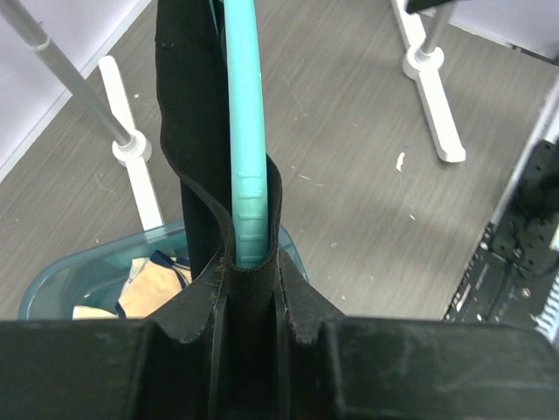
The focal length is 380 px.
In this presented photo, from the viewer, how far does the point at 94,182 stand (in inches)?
23.56

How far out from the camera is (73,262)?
18.76 inches

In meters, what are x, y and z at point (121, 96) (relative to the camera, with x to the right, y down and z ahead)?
(-0.270, -0.193, 0.627)

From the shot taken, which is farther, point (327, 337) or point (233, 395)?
point (233, 395)

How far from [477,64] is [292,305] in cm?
70.4

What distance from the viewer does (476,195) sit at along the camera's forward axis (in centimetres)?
58.2

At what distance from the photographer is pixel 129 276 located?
522 mm

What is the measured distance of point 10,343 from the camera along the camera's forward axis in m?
0.031

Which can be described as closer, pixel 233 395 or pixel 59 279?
pixel 233 395

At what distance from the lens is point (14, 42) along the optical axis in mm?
546

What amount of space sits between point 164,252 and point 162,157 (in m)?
0.177

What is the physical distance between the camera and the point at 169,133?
0.478 feet

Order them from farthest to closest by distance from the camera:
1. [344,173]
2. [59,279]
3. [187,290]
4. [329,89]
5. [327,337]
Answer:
[329,89] → [344,173] → [59,279] → [187,290] → [327,337]

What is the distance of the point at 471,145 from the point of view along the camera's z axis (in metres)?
0.607

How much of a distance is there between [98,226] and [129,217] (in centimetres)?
5.2

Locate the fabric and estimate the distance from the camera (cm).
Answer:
(190, 131), 14.6 cm

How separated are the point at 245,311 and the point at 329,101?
0.581 m

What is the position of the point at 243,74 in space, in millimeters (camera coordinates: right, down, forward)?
(-11, -40, 113)
